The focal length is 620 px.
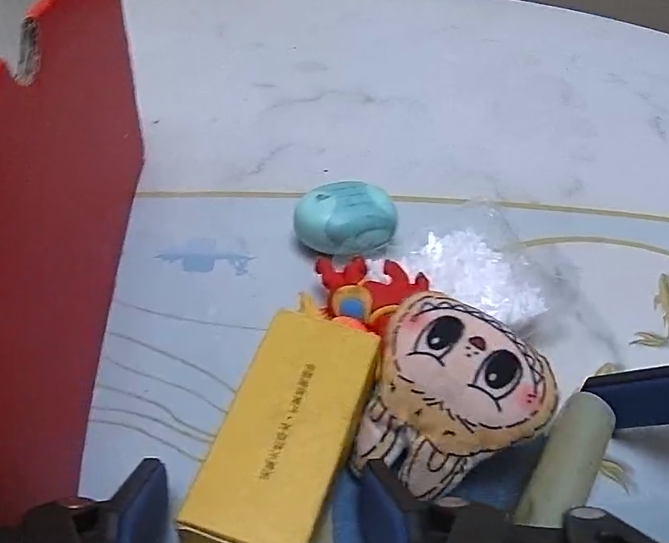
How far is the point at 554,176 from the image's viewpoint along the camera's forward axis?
0.29 m

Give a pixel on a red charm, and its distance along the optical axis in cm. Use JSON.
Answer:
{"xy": [351, 290], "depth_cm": 20.0}

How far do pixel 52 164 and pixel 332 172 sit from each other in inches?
5.77

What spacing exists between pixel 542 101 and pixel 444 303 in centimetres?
23.3

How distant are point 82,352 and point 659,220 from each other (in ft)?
0.86

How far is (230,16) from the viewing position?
418 millimetres

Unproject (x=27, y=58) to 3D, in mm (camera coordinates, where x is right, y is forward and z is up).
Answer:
(-78, 142, 58)

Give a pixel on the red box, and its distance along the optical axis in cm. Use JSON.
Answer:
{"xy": [6, 303], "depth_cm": 12.4}

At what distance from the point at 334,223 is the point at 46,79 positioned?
0.11m

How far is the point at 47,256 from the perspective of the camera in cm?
15.2

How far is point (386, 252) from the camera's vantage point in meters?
0.24

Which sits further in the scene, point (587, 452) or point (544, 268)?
point (544, 268)

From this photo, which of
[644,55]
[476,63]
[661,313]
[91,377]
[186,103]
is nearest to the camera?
[91,377]

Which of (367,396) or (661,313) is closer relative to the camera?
(367,396)

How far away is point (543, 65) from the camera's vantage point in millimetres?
394

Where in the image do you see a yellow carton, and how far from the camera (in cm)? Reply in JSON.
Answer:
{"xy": [269, 454], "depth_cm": 14.0}

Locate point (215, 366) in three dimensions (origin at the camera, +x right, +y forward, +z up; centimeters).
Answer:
(-3.9, 19.8, -3.1)

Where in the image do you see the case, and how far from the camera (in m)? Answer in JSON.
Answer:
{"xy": [567, 463], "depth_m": 0.155}

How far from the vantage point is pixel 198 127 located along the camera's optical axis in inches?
11.98

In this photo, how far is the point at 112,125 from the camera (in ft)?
0.71

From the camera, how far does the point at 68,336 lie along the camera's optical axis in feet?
0.54
